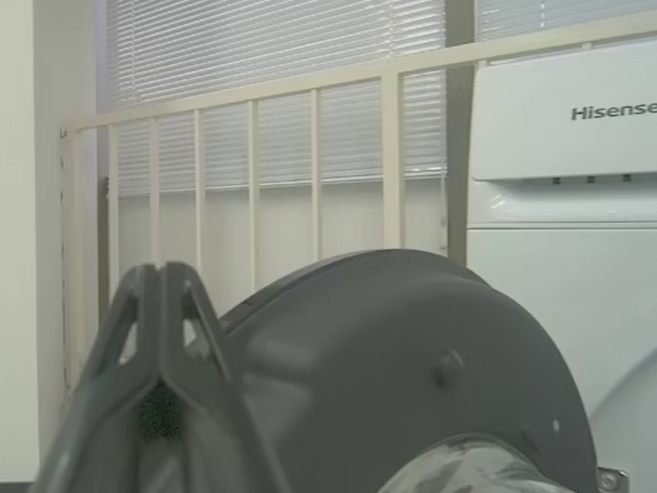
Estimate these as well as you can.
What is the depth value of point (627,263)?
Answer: Approx. 512 mm.
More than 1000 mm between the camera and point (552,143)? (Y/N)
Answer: N.
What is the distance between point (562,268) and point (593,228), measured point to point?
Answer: Approx. 37 mm.
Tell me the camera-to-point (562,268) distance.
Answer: Approx. 532 mm.
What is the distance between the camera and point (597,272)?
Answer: Approx. 522 mm.
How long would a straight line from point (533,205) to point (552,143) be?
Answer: Approx. 51 mm.
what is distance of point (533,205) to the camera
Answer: Approx. 541 mm.
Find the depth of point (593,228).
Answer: Approx. 522 mm.
